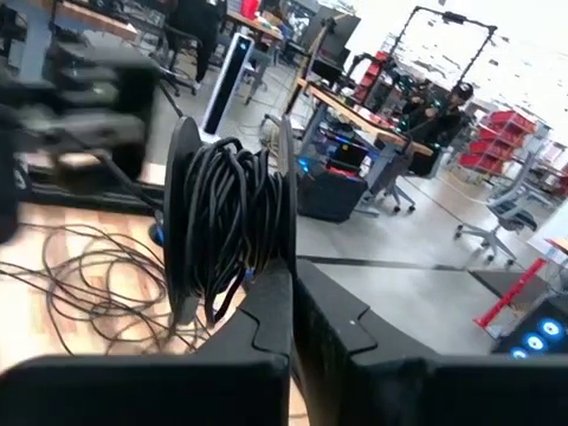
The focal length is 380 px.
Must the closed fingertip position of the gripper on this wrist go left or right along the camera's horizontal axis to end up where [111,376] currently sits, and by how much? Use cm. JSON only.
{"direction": "left", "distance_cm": 1.7}

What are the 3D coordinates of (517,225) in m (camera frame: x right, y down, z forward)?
(2.267, 0.120, 3.897)

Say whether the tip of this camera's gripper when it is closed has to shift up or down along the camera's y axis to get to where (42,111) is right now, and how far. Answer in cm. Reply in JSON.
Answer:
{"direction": "up", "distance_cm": 5.4}

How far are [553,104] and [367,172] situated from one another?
2976 mm

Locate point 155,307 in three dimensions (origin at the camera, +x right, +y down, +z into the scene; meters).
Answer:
(-0.152, 0.111, 0.441)

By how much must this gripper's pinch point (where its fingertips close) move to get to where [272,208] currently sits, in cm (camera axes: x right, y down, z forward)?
(-0.5, -1.9, 1.2)

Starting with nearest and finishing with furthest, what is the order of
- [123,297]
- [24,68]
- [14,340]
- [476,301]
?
[14,340], [123,297], [24,68], [476,301]

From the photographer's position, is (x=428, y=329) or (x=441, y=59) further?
(x=441, y=59)

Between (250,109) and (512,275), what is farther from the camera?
(250,109)

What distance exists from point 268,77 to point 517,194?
10.092 ft

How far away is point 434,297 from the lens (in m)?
2.753

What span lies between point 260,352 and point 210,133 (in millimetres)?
3509

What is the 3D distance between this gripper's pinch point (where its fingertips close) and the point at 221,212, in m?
0.030

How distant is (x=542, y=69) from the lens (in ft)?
15.610

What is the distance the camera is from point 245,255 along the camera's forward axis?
0.405 feet

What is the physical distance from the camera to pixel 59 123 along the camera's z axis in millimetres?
134

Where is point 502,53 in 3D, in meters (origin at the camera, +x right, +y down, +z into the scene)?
(2.658, -1.950, 4.852)

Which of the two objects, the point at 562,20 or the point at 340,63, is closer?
the point at 340,63

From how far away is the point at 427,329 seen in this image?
7.685 feet

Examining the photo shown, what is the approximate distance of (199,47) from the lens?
3.605 metres

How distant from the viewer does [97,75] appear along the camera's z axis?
137mm

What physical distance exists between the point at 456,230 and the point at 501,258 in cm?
50.1

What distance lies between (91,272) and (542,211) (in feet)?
16.139

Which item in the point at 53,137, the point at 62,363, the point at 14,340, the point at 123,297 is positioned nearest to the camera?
the point at 62,363

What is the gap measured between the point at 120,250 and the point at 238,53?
3014 mm

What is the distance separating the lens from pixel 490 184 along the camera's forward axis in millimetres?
5164

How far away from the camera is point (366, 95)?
3.476 metres
